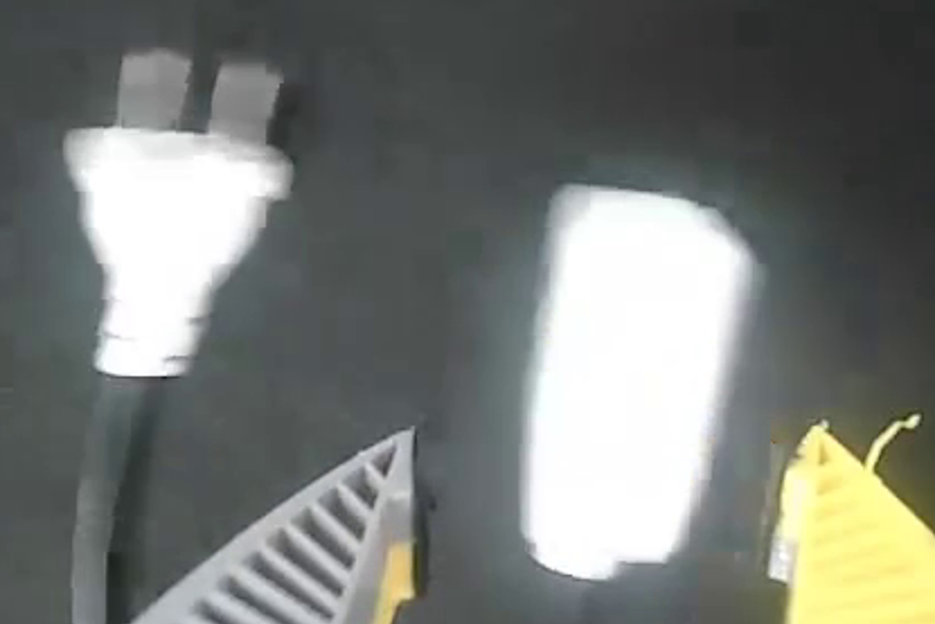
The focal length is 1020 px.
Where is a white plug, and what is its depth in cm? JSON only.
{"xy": [172, 201], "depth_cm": 16.3}
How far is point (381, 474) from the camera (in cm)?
12.0
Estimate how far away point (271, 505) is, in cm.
17.3
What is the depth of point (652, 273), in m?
0.163
